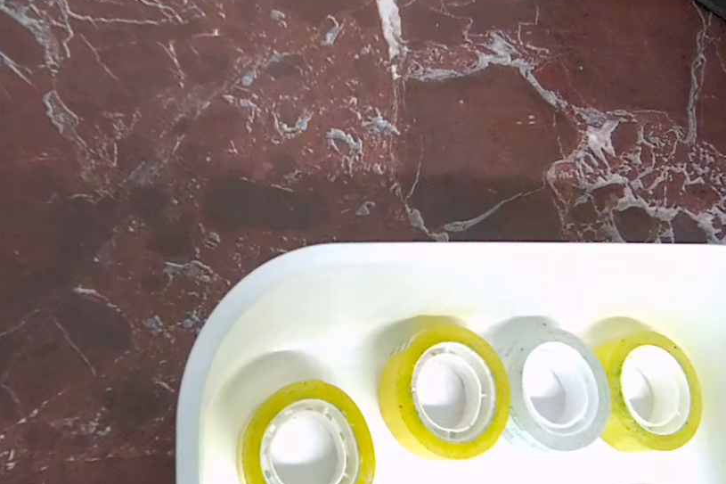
Prompt: the yellow-tinted roll near (452, 352) how wide
(A) 52 mm
(B) 87 mm
Response: A

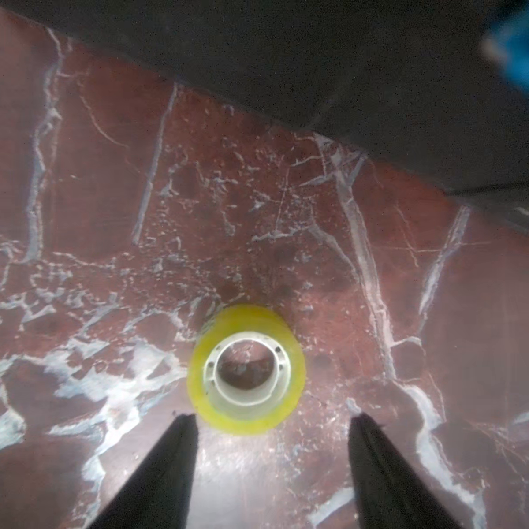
Prompt: the yellow tape roll how wide
(A) 103 mm
(B) 48 mm
Response: B

